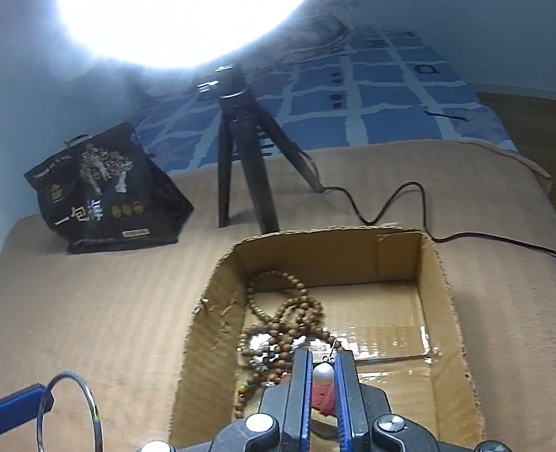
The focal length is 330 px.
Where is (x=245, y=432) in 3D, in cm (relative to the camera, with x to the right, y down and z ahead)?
(-0.9, 5.0, 7.1)

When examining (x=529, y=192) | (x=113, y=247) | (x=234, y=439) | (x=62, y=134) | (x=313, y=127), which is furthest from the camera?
(x=62, y=134)

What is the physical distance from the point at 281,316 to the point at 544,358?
226mm

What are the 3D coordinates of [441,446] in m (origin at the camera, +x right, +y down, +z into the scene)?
(0.040, 0.055, 0.063)

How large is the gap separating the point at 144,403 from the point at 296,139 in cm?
45.6

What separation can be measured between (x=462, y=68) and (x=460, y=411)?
160.8cm

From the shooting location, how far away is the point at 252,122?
0.957ft

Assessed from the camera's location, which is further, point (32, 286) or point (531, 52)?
point (531, 52)

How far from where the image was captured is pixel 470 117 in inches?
19.92

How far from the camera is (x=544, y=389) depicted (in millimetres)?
171

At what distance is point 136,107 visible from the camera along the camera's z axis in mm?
1087

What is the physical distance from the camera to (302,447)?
0.066m

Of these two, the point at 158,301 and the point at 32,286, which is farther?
the point at 32,286

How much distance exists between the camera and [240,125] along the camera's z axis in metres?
0.290

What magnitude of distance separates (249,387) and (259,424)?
0.589 ft

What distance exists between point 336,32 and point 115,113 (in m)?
0.734

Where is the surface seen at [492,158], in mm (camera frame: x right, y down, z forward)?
(296, -105, 394)

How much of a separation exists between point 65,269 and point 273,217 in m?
0.357

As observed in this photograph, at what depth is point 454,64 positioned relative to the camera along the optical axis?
1.281m

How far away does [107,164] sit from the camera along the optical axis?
0.373 meters

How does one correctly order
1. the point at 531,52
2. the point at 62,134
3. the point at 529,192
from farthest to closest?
the point at 531,52
the point at 62,134
the point at 529,192

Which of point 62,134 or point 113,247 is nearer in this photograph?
point 113,247

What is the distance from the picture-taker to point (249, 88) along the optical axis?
0.281 metres
